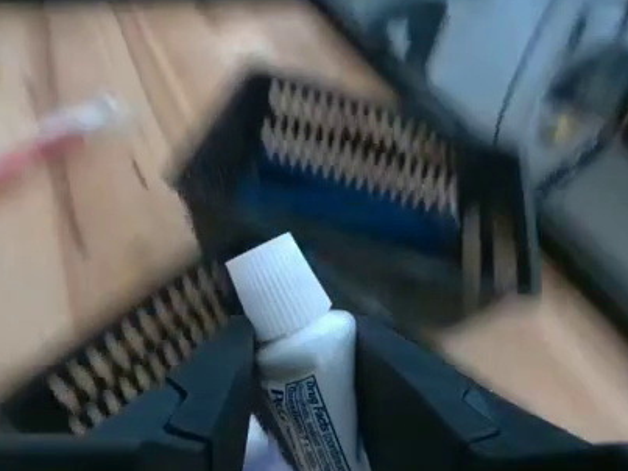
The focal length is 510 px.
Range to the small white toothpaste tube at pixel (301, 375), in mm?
Around 92 mm.
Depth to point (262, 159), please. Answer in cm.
Around 29.2 cm.
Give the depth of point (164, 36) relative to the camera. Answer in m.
Around 0.379 m.
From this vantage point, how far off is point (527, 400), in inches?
Around 9.4 in.
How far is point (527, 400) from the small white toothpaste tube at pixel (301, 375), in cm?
Around 18.3 cm.
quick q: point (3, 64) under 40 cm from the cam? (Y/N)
Y.
